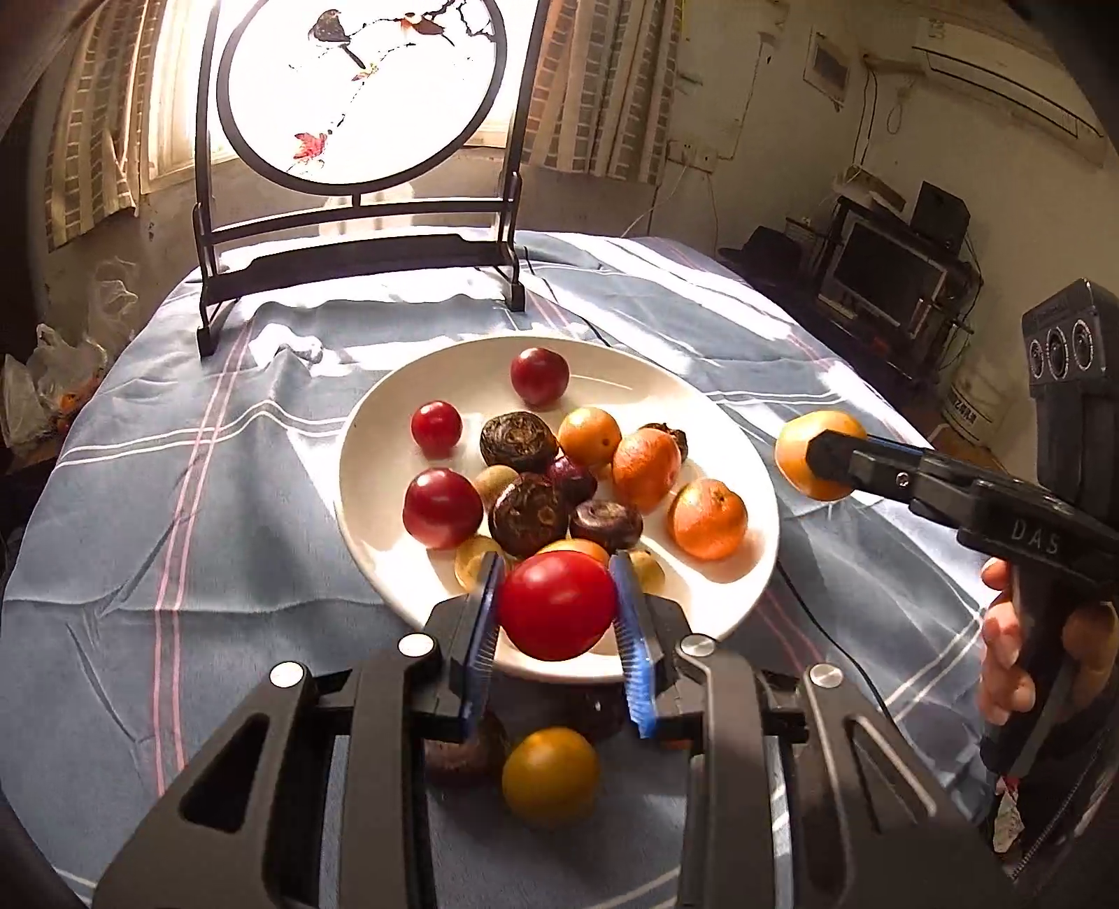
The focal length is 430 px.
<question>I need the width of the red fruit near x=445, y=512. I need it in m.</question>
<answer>About 0.038 m.</answer>
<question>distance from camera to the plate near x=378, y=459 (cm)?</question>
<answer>23.1 cm.</answer>
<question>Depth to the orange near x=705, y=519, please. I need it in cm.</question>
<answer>21.1 cm or so.</answer>
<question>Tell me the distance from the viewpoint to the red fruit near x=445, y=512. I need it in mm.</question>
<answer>Looks like 192 mm.</answer>
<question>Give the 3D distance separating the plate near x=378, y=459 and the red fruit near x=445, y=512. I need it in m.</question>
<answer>roughly 0.068 m</answer>
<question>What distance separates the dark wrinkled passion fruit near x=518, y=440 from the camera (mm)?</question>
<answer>Approximately 244 mm.</answer>
